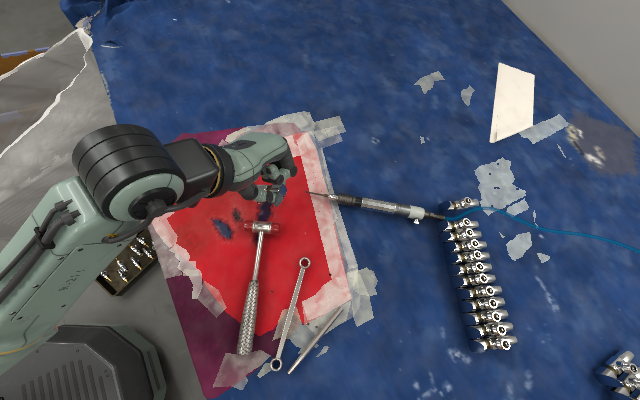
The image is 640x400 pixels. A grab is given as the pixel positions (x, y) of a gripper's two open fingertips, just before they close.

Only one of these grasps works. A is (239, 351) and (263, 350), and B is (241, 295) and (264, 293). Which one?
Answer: B

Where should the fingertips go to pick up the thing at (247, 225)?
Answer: [[244, 282], [265, 281]]

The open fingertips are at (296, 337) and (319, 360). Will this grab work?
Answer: Yes

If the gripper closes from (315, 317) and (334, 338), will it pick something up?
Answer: Yes

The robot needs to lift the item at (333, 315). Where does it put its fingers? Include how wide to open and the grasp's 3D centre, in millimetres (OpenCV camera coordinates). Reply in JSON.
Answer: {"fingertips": [[317, 321], [331, 336]], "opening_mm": 36, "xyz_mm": [8, 229, 471]}

